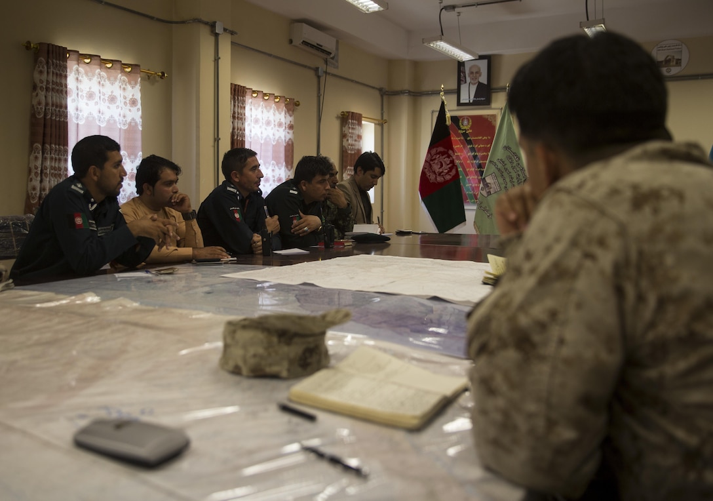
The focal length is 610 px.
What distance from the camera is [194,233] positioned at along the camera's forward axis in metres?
3.43

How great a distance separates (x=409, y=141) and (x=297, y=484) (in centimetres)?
817

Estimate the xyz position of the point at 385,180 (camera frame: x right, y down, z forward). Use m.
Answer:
(0.42, -1.02, 8.75)

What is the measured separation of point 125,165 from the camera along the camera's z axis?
15.8 feet

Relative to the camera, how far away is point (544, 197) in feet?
2.52

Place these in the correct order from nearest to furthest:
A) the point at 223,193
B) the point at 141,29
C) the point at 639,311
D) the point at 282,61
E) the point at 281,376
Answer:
the point at 639,311
the point at 281,376
the point at 223,193
the point at 141,29
the point at 282,61

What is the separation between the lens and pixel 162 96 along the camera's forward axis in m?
5.32

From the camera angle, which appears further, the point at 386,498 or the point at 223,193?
the point at 223,193

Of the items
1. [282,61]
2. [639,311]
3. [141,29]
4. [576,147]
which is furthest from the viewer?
[282,61]

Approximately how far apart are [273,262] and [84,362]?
1.69 meters

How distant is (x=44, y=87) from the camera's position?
13.9 feet

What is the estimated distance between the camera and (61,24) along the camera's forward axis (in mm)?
4434

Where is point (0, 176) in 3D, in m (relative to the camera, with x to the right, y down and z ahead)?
(-2.45, -0.51, 4.17)

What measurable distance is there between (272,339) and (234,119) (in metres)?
4.96

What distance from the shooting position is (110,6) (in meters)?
4.77

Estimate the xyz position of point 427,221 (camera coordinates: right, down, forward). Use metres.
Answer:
(1.04, -0.42, 8.87)

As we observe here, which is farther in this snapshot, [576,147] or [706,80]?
[706,80]

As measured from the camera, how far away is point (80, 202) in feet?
7.90

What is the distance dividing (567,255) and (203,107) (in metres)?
5.07

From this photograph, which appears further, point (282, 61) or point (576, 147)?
point (282, 61)

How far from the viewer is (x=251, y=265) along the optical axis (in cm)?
275

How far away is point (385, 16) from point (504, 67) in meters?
1.71

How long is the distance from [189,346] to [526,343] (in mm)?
835
